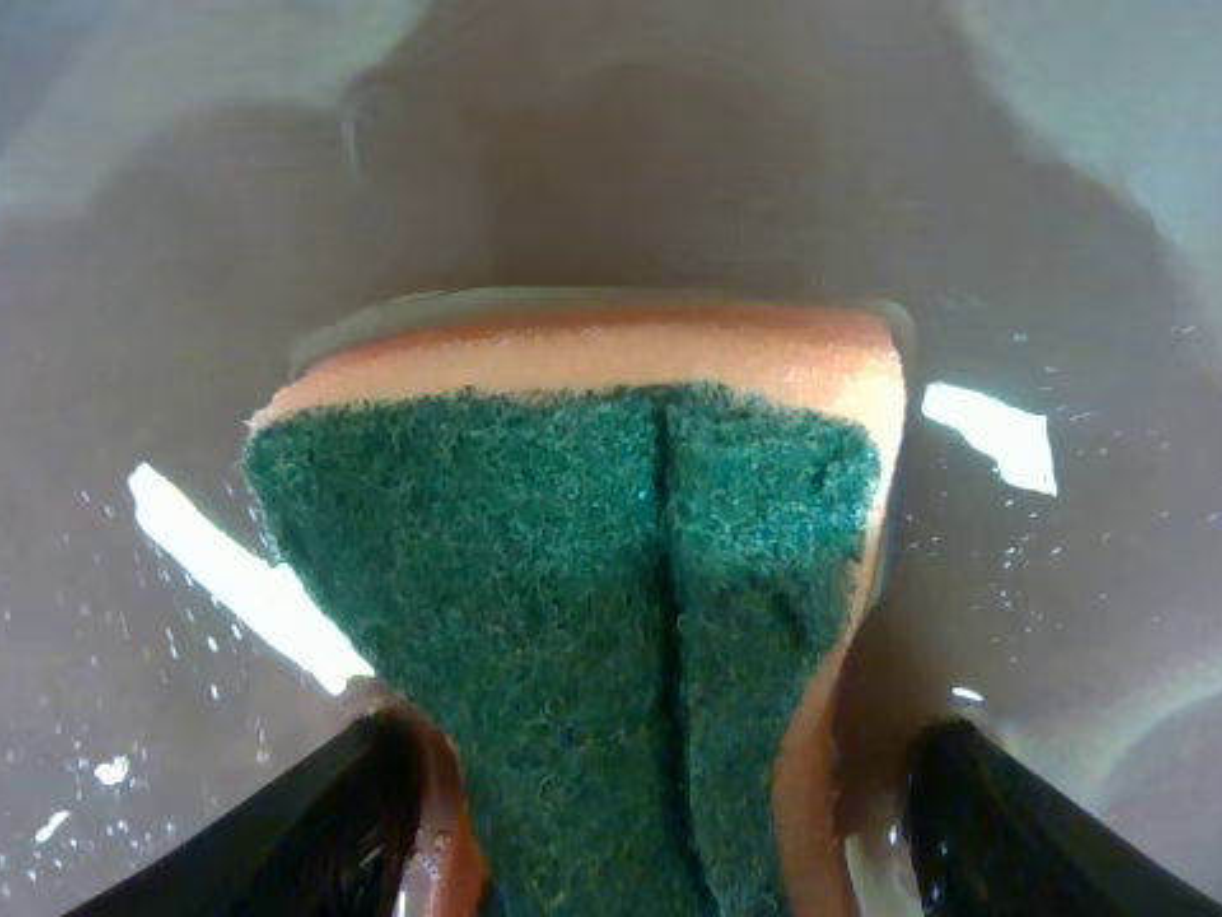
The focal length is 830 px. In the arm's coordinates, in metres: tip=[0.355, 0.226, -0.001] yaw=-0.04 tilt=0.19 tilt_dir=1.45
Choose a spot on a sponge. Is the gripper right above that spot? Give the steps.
Sponge: at (568, 485)
Where the gripper would land: (656, 754)
Offset right in the image ≈ -0.008 m
Offset up in the image ≈ 0.038 m
Image right, in the arm's axes = (cos(yaw), sin(yaw)) = (cos(-0.04), sin(-0.04)) = (0.999, -0.040)
Image up, in the arm's axes = (-sin(yaw), cos(yaw)) = (0.040, 0.999)
Move = offset right * image right + offset up * image up = -0.008 * (0.999, -0.040) + 0.038 * (0.040, 0.999) = (-0.006, 0.038) m
New position = tip + move = (0.355, 0.226) + (-0.006, 0.038) = (0.349, 0.264) m
Length of the move = sqrt((-0.006)^2 + 0.038^2) = 0.038 m
Lined up (within 0.02 m)? 0.038 >= 0.02, so no
